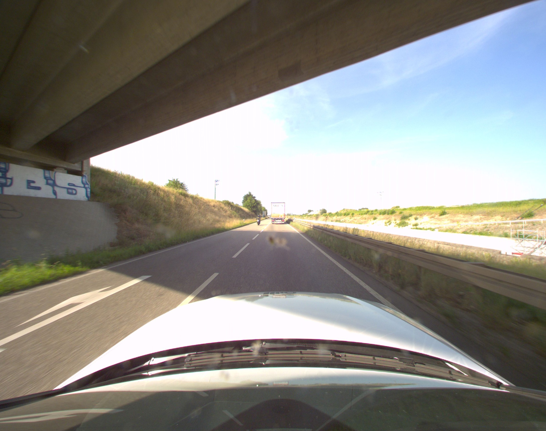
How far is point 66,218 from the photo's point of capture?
33.8ft

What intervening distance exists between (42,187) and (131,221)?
4897 mm

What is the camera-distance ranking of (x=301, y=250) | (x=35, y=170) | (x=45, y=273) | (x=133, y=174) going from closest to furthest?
(x=45, y=273) < (x=301, y=250) < (x=35, y=170) < (x=133, y=174)

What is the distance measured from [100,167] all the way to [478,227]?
64.7m

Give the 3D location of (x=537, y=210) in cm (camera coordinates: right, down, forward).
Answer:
(5444, -71, 4275)

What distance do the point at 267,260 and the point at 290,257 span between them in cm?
103

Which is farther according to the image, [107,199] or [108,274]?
[107,199]

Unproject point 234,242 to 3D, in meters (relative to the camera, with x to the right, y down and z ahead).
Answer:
(-2.50, 1.66, 12.07)

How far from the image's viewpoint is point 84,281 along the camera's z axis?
507cm

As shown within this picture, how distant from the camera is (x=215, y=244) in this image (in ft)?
37.8

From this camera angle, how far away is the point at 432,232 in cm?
4130

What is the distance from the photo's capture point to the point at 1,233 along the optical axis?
7.40 m

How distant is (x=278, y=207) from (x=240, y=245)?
2668 cm

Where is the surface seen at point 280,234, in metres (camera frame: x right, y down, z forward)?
(0.28, 1.69, 17.25)

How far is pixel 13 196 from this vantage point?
9279 mm

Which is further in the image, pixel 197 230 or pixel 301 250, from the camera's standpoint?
pixel 197 230

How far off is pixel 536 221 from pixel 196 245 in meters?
54.7

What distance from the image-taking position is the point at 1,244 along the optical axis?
7.08 m

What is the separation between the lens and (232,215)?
46.1 metres

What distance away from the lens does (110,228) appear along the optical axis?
1210cm

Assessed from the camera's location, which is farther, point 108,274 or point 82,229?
point 82,229

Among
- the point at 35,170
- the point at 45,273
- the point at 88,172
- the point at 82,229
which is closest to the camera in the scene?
the point at 45,273

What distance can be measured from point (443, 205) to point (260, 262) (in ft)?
289
